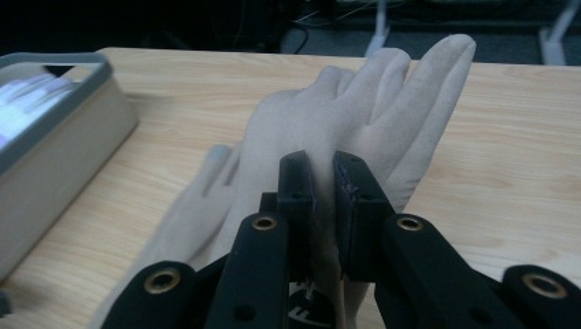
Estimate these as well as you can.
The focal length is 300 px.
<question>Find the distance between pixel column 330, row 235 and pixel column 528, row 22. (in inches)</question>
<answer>Looks like 77.8 inches.</answer>
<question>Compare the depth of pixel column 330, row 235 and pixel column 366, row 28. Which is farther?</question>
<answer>That's pixel column 366, row 28.</answer>
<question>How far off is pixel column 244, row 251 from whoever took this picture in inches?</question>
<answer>2.4 inches, roughly.</answer>
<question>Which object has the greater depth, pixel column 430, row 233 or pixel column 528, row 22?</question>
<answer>Pixel column 528, row 22, it's more distant.</answer>
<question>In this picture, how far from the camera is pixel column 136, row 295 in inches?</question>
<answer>It's about 2.0 inches away.</answer>
